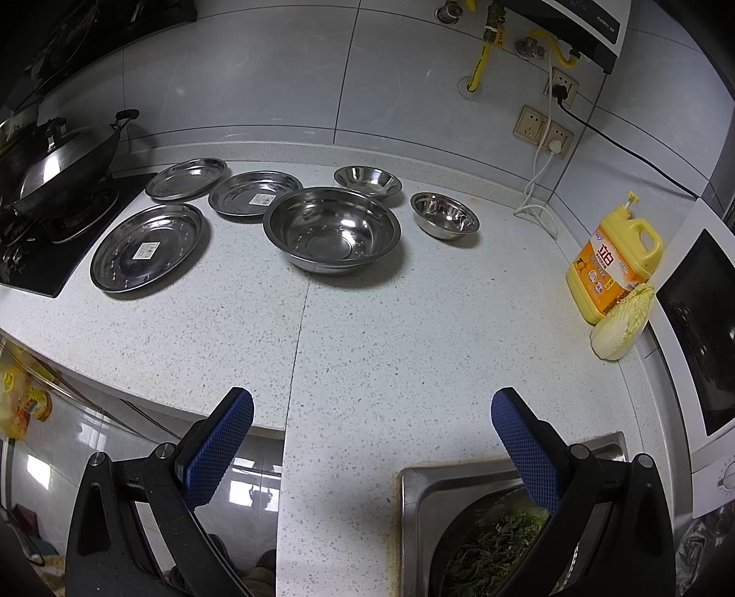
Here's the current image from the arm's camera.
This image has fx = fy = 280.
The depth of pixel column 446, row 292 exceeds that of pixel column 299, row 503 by 0.198 meters.
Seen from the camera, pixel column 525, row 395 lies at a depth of 0.310 meters.
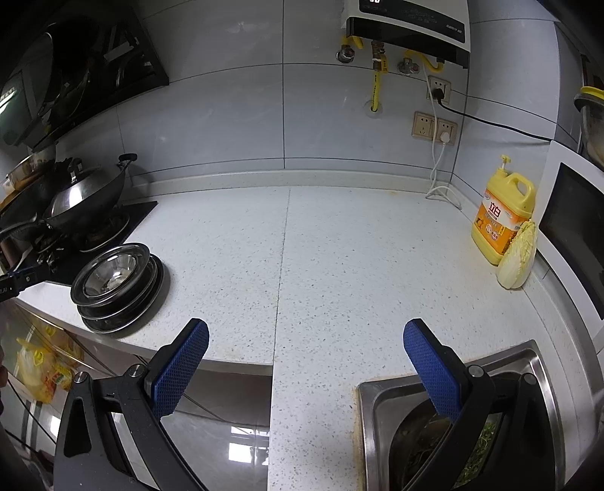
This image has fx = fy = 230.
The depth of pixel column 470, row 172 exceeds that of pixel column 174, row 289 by 0.187 meters.
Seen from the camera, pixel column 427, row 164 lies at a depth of 0.637 meters.
